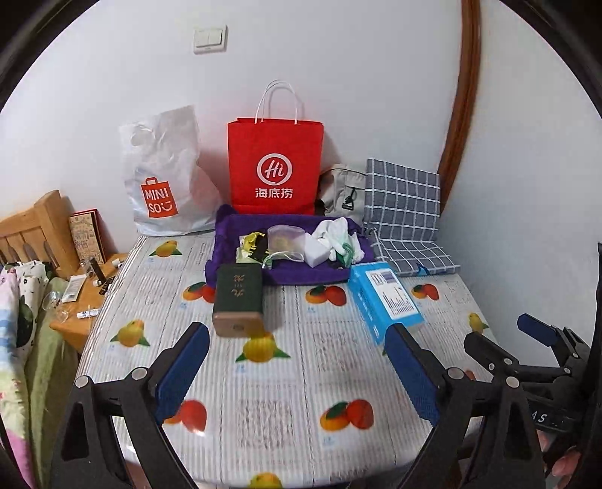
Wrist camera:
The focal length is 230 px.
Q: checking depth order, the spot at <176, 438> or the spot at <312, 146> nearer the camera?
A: spot at <176, 438>
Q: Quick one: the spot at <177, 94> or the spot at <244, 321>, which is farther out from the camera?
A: spot at <177, 94>
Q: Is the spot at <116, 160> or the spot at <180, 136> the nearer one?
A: spot at <180, 136>
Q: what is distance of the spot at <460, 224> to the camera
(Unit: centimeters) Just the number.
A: 66.5
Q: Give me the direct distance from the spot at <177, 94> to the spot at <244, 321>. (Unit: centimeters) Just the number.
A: 60.8
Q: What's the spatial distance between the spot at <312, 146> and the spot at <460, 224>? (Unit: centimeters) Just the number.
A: 58.3
